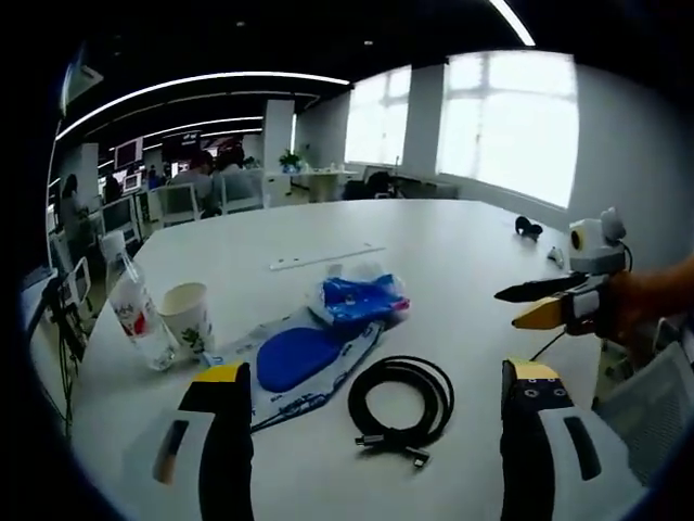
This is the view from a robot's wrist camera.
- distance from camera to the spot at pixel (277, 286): 15.7 inches.
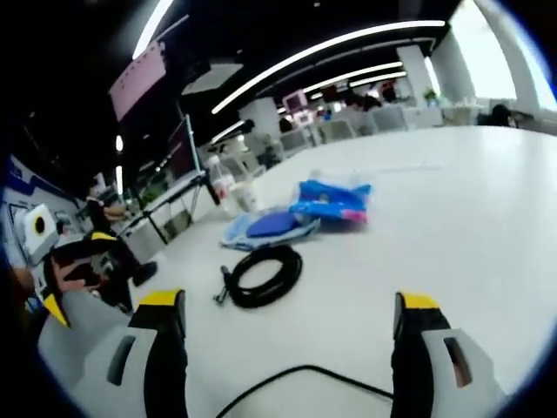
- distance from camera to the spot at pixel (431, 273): 5.6 inches.
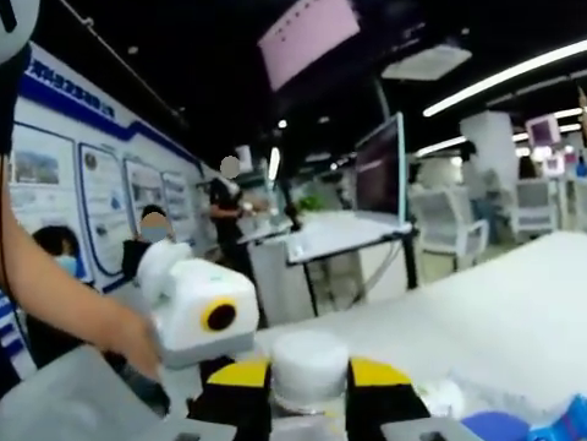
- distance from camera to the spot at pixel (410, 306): 18.1 inches.
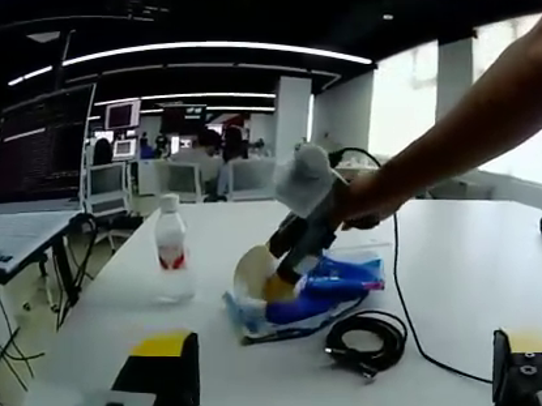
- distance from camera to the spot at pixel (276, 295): 13.9 inches.
